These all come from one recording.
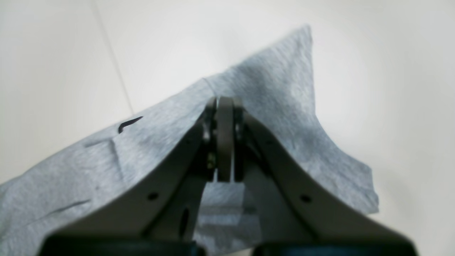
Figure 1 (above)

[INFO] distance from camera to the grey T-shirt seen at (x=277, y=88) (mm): 203
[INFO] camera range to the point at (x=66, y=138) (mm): 255
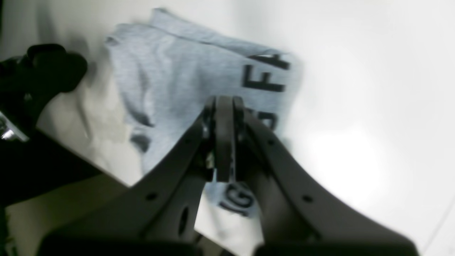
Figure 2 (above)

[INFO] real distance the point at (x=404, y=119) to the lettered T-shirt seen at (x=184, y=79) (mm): 241
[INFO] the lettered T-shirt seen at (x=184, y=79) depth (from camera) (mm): 257
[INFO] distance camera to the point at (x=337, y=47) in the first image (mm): 207
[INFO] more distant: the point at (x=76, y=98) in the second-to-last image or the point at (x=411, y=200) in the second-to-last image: point at (x=76, y=98) in the second-to-last image
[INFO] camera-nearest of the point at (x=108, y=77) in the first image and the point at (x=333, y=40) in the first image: point at (x=333, y=40) in the first image
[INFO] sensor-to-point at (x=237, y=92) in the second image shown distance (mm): 236
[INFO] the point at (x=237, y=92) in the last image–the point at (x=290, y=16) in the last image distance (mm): 98
